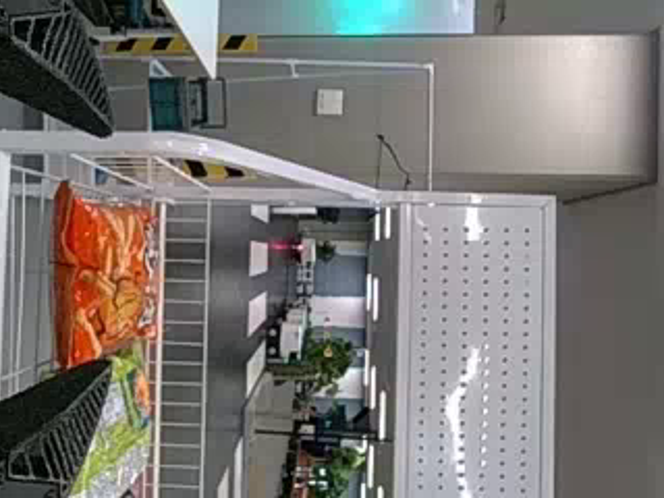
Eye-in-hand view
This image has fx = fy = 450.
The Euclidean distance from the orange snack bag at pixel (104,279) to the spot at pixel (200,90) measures 1.7 metres.
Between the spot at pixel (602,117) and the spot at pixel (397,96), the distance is 1.0 metres.
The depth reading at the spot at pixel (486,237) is 0.6 metres.
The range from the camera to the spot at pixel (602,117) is 2.2 metres.
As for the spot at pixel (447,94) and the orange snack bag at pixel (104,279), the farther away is the spot at pixel (447,94).
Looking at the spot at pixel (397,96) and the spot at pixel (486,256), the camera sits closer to the spot at pixel (486,256).
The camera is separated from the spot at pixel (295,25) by 2.3 metres.
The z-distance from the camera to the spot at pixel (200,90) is 1.9 metres.
